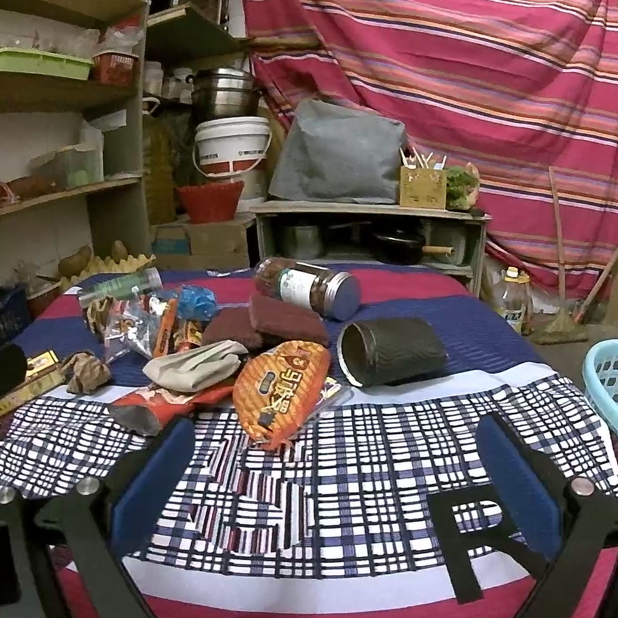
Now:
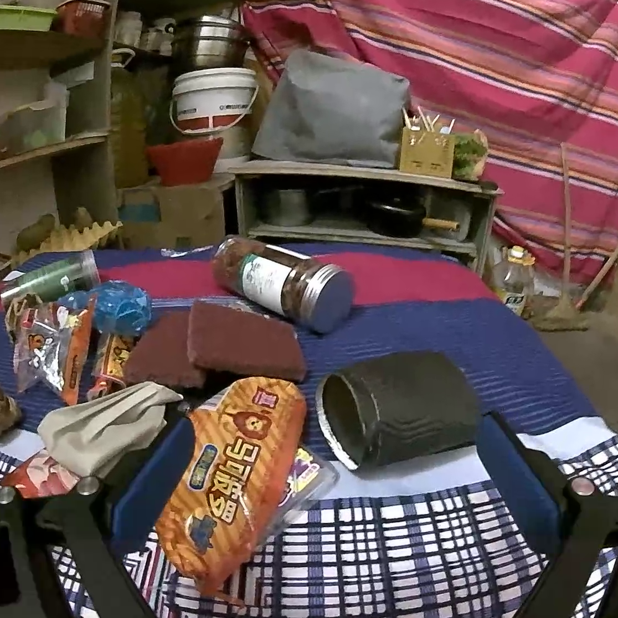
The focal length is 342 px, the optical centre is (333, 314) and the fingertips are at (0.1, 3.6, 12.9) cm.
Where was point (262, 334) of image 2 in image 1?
[299, 316]
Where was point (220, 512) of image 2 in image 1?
[278, 407]
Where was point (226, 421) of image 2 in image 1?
[280, 359]
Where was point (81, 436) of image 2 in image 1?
[180, 369]
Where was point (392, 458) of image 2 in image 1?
[388, 382]
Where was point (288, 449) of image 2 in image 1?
[320, 376]
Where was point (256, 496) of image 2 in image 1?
[301, 399]
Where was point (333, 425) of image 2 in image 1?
[348, 364]
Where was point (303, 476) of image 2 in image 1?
[331, 389]
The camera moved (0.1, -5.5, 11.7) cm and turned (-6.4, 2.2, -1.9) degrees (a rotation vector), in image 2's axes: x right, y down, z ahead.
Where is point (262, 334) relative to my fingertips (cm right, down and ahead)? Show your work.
Match in image 1: (299, 316)
Lens distortion: small
With the camera's turn undone = (299, 316) rotated by (6.4, -2.2, 1.9) degrees = (286, 276)
Disparity in y = 276 - 334 = -58 px
Pixels from centre = 276 - 314 = -38 px
Depth = (focal length · move down - pixels from centre · move ahead) / disparity = (342 · (-5.5) - (-38) · 11.7) / (-58) = (-1881 - (-444.6)) / (-58) = -1436.4 / (-58) = 24.8 cm
Right of the camera = (x - centre x) · depth / focal length = (262 - 333) · 24.8 / 342 = -5.1 cm
Down from the camera = (y - centre y) · depth / focal length = (334 - 314) · 24.8 / 342 = 1.5 cm
Offset = (right, down, depth) - fingertips = (-5.1, 1.5, 24.8) - (0.1, 3.6, 12.9) = (-5.2, -2.1, 11.9) cm
If I closed now, would that point be between the fingertips? no
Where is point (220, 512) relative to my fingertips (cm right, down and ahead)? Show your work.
Match in image 1: (278, 407)
Lens distortion: too large to triangulate
Depth ≈ 13.5 cm
Right of the camera ≈ -5.3 cm
Down from the camera ≈ 9.4 cm
Offset = (right, down, depth) - fingertips = (-5.3, 9.4, 13.5) - (0.1, 3.6, 12.9) = (-5.4, 5.8, 0.6) cm
If I closed now, would that point be between the fingertips? no
